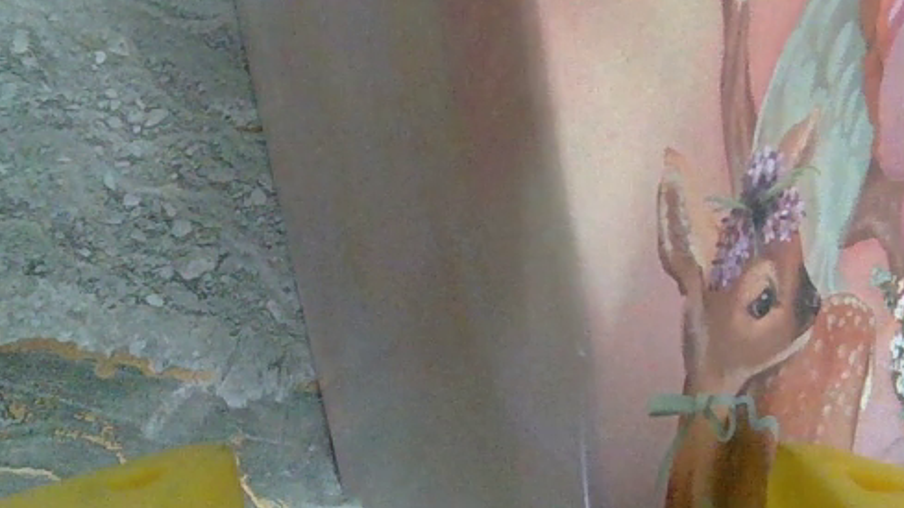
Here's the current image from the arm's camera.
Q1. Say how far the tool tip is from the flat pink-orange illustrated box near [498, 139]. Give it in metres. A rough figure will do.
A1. 0.05 metres

